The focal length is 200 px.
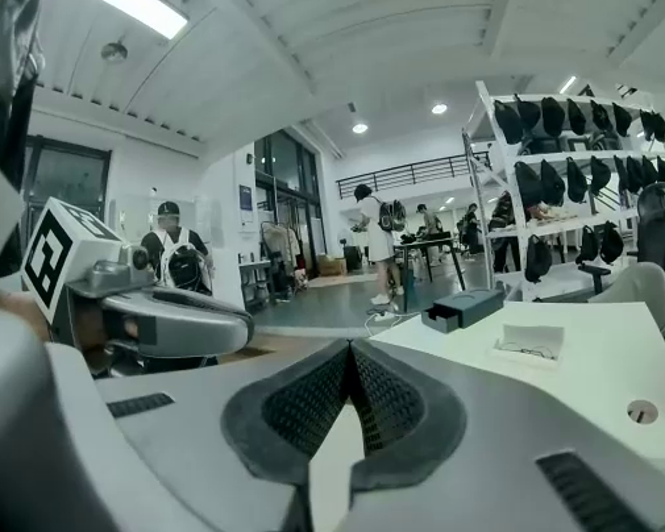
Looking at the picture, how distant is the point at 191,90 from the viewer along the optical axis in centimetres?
138.4

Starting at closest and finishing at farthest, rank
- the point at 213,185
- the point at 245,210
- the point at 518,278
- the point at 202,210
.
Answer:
the point at 518,278 < the point at 202,210 < the point at 213,185 < the point at 245,210

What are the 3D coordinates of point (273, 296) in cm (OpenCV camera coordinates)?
(-105.5, 55.8, 353.8)

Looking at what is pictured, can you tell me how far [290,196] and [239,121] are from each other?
120.36 inches

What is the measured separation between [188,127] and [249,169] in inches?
59.00

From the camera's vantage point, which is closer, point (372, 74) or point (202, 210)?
point (372, 74)

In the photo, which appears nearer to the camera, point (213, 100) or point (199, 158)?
point (213, 100)

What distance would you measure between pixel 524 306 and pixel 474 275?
2989 millimetres

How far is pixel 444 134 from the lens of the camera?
5244 millimetres

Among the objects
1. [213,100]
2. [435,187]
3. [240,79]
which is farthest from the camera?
[435,187]

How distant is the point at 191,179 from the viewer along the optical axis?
2.405 m

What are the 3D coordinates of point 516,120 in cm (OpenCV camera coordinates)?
(101.7, -78.9, 67.0)

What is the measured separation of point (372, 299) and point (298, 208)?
369.6 centimetres

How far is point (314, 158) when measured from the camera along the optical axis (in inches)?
241.00

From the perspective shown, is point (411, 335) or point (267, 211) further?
point (267, 211)

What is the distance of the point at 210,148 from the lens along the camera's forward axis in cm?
240.6

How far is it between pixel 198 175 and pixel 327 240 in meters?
4.253

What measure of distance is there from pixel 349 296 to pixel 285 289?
1.287m

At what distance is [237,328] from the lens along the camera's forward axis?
130 millimetres

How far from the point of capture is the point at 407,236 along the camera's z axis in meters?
2.180

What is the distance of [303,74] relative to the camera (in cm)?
147.1

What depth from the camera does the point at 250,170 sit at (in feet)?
11.332

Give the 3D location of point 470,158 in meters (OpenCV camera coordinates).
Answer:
(1.136, -0.871, 1.286)
